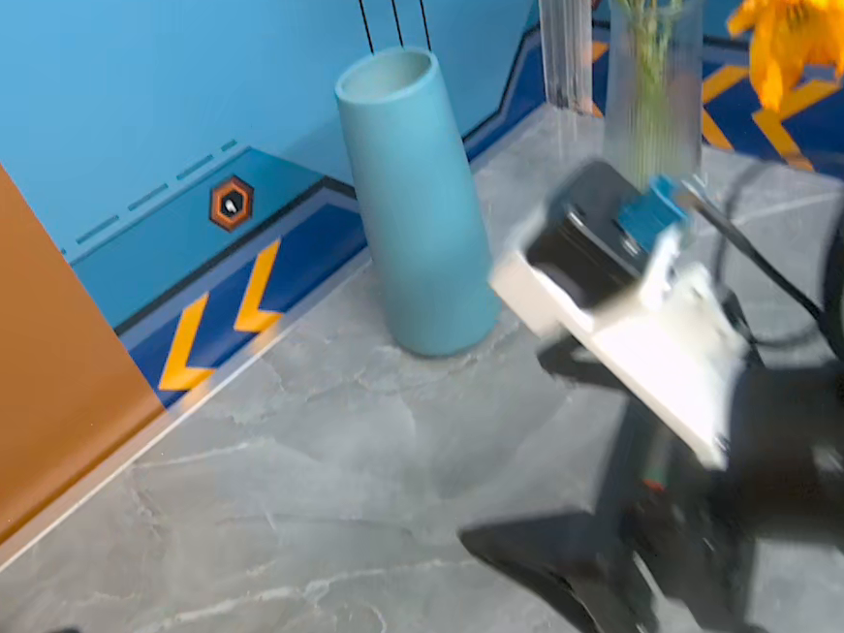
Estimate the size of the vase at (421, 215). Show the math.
Physical size ~ 22.1 cm
Edge pixels: (382, 51), (454, 353)
Apparent size = sqrt((454 - 382)**2 + (353 - 51)**2) = 310 px
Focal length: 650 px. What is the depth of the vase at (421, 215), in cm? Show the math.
Distance from the camera = focal length * physical size / apparent size = 650 * 22.1 / 310 = 46.3 cm
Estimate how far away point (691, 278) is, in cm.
22.1
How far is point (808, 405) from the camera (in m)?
0.201
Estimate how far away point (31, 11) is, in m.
0.417
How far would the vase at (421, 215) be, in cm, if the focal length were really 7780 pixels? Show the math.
Distance from the camera = focal length * physical size / apparent size = 7780 * 22.1 / 310 = 554.6 cm
